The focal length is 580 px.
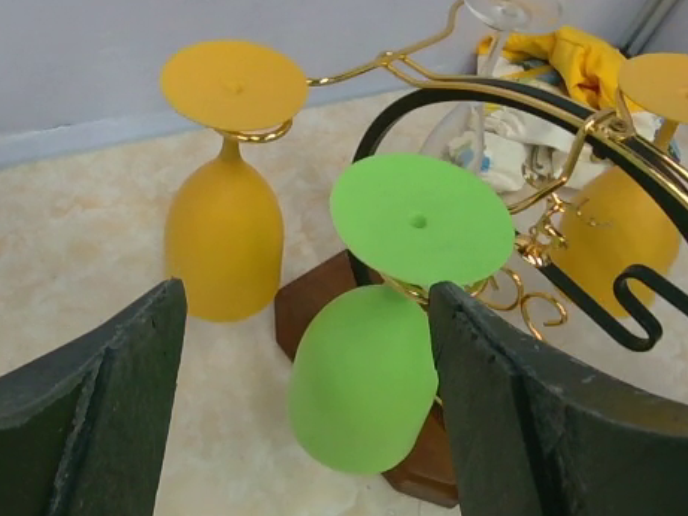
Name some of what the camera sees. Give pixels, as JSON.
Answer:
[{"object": "green glass", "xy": [364, 370]}, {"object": "orange glass", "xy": [224, 236]}]

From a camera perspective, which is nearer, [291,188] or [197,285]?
[197,285]

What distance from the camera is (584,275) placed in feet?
1.05

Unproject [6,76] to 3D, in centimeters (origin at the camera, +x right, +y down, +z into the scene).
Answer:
(-30.5, -16.3, 49.5)

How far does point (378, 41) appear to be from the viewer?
2.196 feet

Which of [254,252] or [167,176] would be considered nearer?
[254,252]

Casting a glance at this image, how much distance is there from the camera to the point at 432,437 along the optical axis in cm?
45.7

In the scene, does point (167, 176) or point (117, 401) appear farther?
point (167, 176)

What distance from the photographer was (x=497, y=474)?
0.331ft

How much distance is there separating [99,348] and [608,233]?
266mm

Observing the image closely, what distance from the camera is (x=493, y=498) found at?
0.10 m

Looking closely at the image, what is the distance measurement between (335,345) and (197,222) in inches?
4.39

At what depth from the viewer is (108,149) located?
0.57 metres

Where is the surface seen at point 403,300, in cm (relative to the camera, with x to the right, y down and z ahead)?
(2.7, 1.9, 27.6)

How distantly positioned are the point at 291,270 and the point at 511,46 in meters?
0.43

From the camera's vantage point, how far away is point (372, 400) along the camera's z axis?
0.29m

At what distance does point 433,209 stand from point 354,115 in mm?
451

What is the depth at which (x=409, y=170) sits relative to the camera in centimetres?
25.4
